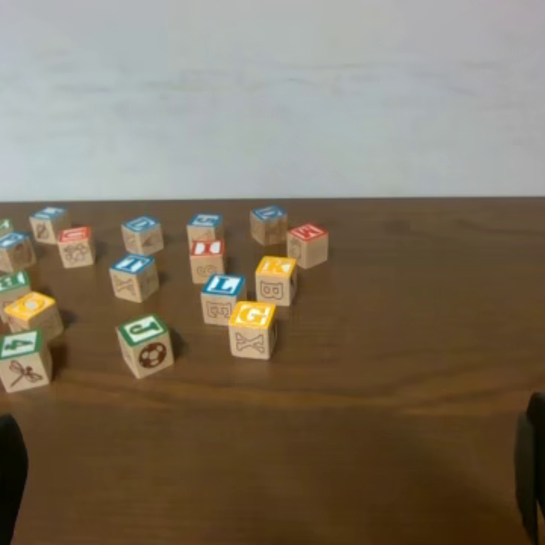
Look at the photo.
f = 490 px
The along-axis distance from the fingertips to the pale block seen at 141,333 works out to twenty-two centimetres.
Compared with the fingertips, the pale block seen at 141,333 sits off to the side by nine centimetres to the left.
